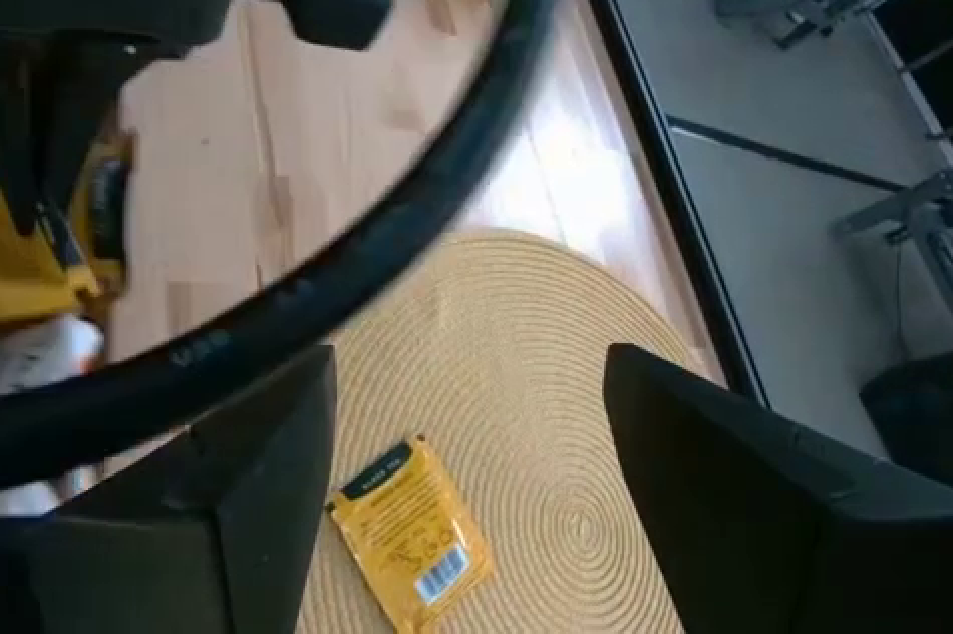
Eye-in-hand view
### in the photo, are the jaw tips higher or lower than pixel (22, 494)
higher

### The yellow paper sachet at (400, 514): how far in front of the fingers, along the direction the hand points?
roughly 14.6 centimeters

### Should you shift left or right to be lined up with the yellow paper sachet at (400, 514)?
left

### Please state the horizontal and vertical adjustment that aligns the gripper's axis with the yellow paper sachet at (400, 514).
left by 2.1 centimeters, down by 15.5 centimeters

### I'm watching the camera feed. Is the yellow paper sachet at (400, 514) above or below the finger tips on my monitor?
below

